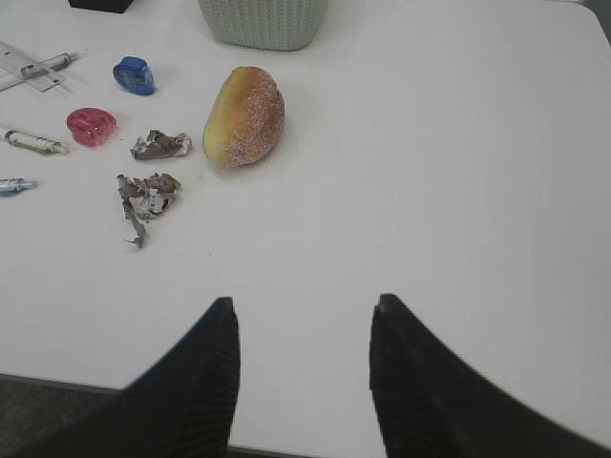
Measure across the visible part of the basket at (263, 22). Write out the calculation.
True span ~ 12.9 cm
Edges: (207, 25), (321, 25)
Apparent span = 321 - 207 = 114 px
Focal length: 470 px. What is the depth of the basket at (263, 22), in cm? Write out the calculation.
Depth = focal length * true span / apparent span = 470 * 12.9 / 114 = 53.2 cm
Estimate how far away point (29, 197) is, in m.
0.412
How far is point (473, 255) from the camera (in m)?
0.390
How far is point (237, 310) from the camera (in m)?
0.354
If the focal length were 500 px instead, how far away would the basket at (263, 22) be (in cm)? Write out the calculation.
Depth = focal length * true span / apparent span = 500 * 12.9 / 114 = 56.6 cm
